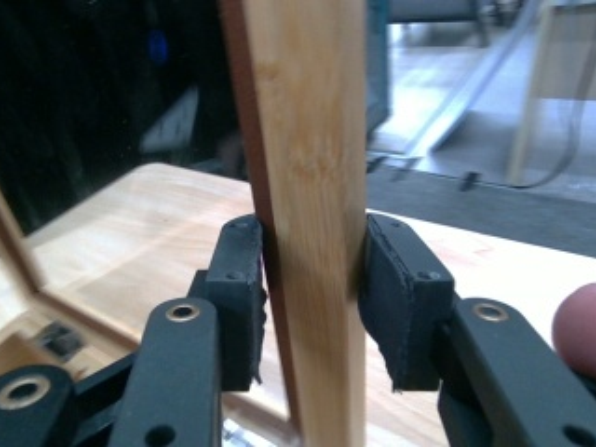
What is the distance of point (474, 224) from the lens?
1368 millimetres

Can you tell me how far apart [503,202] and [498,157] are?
0.957 ft

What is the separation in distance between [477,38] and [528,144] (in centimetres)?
181.4

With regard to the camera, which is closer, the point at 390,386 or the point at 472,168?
the point at 390,386

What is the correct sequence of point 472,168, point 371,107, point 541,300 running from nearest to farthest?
point 541,300
point 472,168
point 371,107

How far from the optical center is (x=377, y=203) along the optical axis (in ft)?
5.05

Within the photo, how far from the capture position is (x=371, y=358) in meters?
0.28

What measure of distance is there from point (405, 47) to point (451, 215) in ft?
6.59

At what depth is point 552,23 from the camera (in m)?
1.16

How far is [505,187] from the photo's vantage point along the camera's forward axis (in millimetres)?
1497

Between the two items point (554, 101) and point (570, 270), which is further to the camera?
point (554, 101)

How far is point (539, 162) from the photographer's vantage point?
1.58m

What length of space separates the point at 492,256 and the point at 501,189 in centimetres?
130.2

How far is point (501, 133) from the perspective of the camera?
177.9cm

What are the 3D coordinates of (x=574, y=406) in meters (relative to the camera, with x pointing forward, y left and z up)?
(0.053, -0.035, -0.023)

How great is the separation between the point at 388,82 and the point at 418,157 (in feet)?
1.55

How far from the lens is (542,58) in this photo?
1.22 metres

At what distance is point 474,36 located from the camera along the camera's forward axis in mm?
2902

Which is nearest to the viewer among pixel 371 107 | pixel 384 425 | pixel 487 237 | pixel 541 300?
pixel 384 425

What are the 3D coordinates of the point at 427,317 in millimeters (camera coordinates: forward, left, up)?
(75, -24, -17)

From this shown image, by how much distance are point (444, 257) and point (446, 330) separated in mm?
287

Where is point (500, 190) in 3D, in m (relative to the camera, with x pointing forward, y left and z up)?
(1.482, -0.725, 0.117)

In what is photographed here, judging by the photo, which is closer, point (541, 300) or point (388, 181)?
point (541, 300)
